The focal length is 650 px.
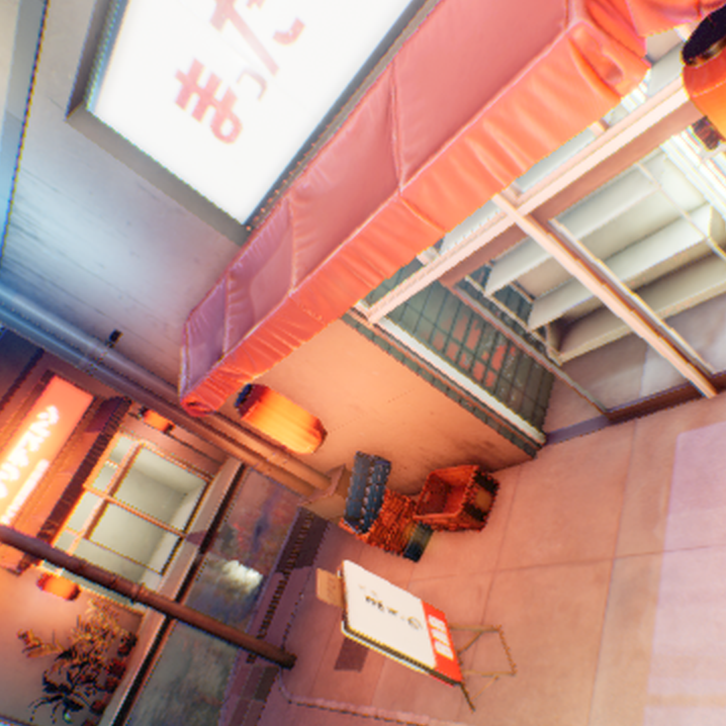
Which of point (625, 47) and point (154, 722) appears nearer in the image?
point (625, 47)

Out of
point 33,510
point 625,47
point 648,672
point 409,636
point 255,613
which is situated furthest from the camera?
point 33,510

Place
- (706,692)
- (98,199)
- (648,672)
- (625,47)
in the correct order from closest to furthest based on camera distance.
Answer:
(625,47) < (706,692) < (648,672) < (98,199)

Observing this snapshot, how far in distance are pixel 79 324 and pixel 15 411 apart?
10.6 m

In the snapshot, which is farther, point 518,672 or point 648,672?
point 518,672

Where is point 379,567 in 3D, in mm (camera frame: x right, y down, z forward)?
(230, 2768, 8423)

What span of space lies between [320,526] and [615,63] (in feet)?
30.5

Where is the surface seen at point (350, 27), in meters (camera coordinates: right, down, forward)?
(-0.06, -2.03, 4.25)

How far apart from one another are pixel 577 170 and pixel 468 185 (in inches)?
54.4

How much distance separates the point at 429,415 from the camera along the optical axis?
7.03 metres

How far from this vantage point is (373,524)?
7542mm

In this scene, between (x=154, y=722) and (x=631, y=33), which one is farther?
(x=154, y=722)

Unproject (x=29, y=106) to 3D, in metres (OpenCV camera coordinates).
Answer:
(-2.60, -1.97, 5.47)

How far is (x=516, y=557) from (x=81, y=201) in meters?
5.31

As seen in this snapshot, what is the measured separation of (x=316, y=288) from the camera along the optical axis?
14.4 feet

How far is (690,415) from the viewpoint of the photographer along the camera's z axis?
5539 millimetres

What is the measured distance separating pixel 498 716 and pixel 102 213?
18.8ft

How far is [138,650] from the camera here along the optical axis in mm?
15741

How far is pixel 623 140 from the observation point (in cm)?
407

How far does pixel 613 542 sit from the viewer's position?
5378mm

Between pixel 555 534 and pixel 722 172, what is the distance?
142 inches

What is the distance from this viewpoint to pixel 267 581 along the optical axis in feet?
37.2

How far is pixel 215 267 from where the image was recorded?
20.6 ft
